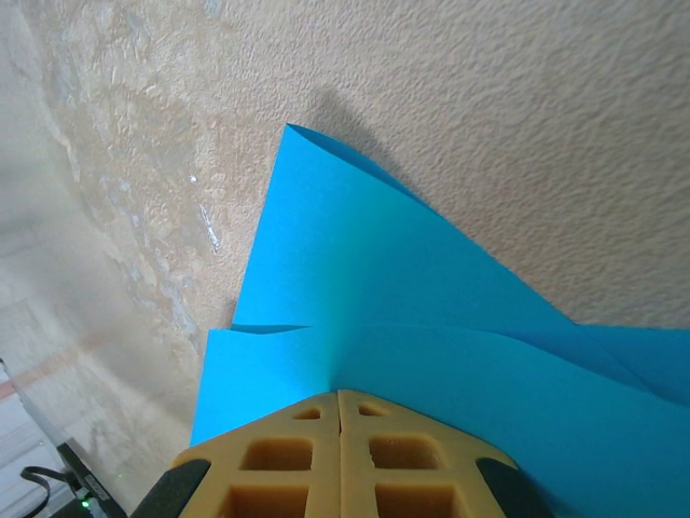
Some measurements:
From the blue folds at x=410, y=291 to the point at x=77, y=474 it is 0.547 m.
distance from the point at x=107, y=21 to the point at x=109, y=408 is roughly 0.234 m
From the point at x=279, y=138 to the point at x=114, y=298 it is 0.125 m.
The nearer to the camera, of the point at x=67, y=311 and the blue folds at x=410, y=291, is the blue folds at x=410, y=291.
Relative to the camera, the point at x=114, y=298 sits at a depth of 0.164 m.
The point at x=109, y=408 appears at a camera distance of 0.254 m.
Of the point at x=77, y=474 and the point at x=55, y=175, the one sitting further away is the point at x=77, y=474.
The depth of the point at x=107, y=21 is 0.091 m.
